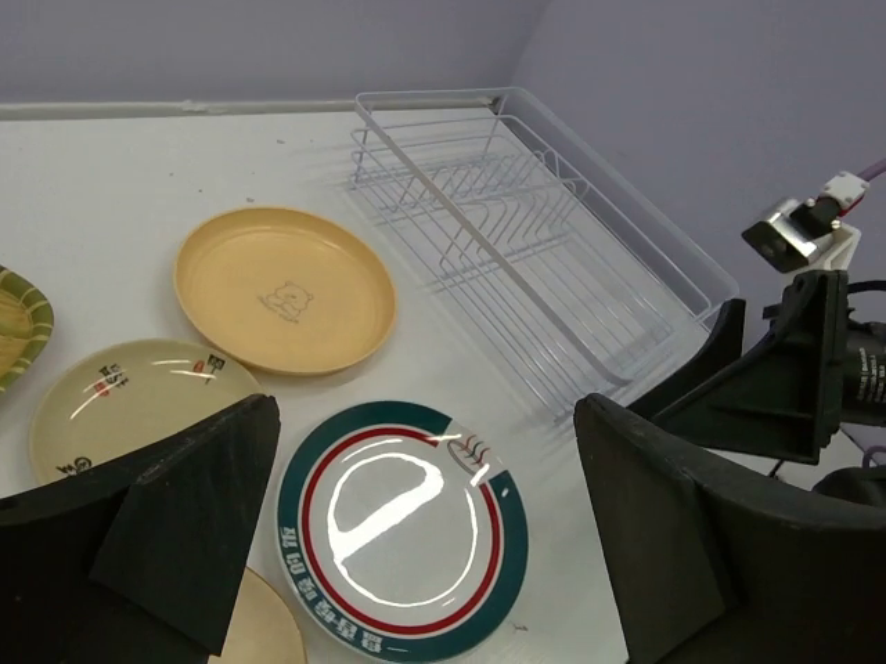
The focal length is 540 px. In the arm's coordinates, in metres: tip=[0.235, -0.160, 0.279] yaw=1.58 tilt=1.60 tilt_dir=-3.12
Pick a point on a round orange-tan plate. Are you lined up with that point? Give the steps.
Round orange-tan plate: pixel (263, 632)
Where the gripper would land if lowered straight down: (279, 622)
Offset right in the picture ≈ -0.007 m
Offset up in the picture ≈ -0.004 m
Picture right, in the arm's axes = (cos(yaw), sin(yaw)) = (cos(1.58), sin(1.58)) = (-0.009, 1.000)
Picture up, in the arm's axes = (-sin(yaw), cos(yaw)) = (-1.000, -0.009)
Move = offset right × picture right + offset up × picture up = -0.007 × (-0.009, 1.000) + (-0.004) × (-1.000, -0.009) = (0.004, -0.007) m
Goal = tip + move = (0.235, -0.160) + (0.004, -0.007) = (0.239, -0.167) m
Length of the move = √(0.004² + (-0.007)²) = 0.008 m
Lined up (within 0.02 m)? 0.008 < 0.02, so yes
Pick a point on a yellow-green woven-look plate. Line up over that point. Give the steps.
Yellow-green woven-look plate: pixel (25, 311)
Where the gripper would land if lowered straight down: (279, 622)
Offset right in the picture ≈ -0.210 m
Offset up in the picture ≈ 0.174 m
Picture right, in the arm's axes = (cos(yaw), sin(yaw)) = (cos(1.58), sin(1.58)) = (-0.009, 1.000)
Picture up, in the arm's axes = (-sin(yaw), cos(yaw)) = (-1.000, -0.009)
Move = offset right × picture right + offset up × picture up = -0.210 × (-0.009, 1.000) + 0.174 × (-1.000, -0.009) = (-0.172, -0.212) m
Goal = tip + move = (0.235, -0.160) + (-0.172, -0.212) = (0.063, -0.372) m
Length of the move = √((-0.172)² + (-0.212)²) = 0.273 m
Lined up to begin with (within 0.02 m)? 0.273 ≥ 0.02, so no
